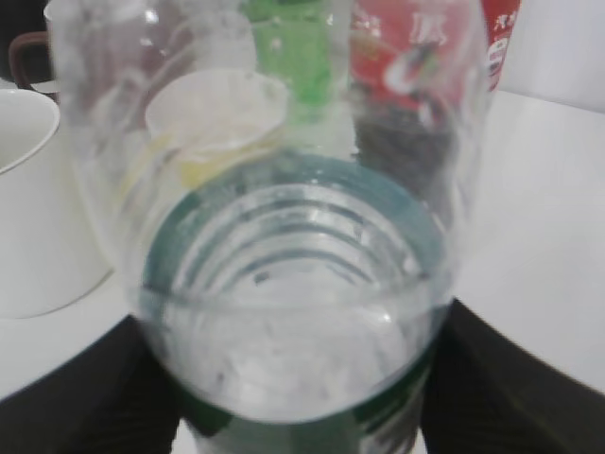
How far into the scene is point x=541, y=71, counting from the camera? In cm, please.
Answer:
38.7 centimeters
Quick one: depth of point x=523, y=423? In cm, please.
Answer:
6.1 centimeters
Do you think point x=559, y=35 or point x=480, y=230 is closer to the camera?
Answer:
Point x=480, y=230
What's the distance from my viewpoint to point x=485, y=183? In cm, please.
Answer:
32.3 centimeters
